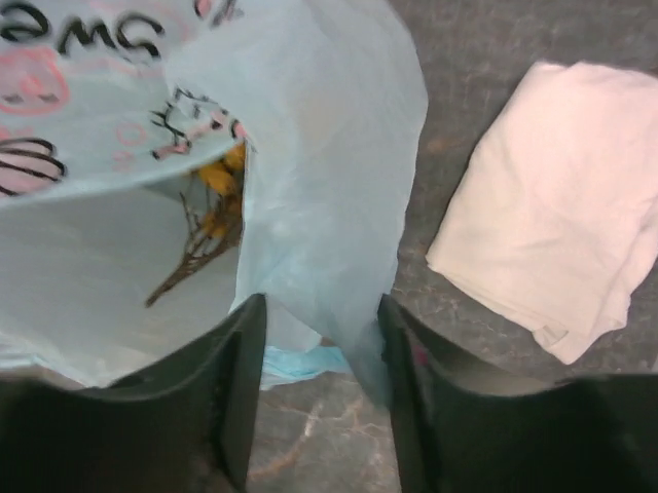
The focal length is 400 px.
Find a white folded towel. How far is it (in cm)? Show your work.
Position in the image: (546, 195)
Opposite edges: (511, 320), (627, 70)
Size in pixels = √((627 − 511)² + (320 − 70)²) = 276 px
Physical size ≈ 23.8 cm
Depth = focal length × physical size ÷ size in pixels = 400 × 23.8 ÷ 276 = 34.5 cm
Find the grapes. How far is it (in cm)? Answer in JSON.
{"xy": [211, 222], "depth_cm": 37.4}
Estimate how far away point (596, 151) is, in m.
0.34
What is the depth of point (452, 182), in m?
0.38
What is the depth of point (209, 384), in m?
0.08
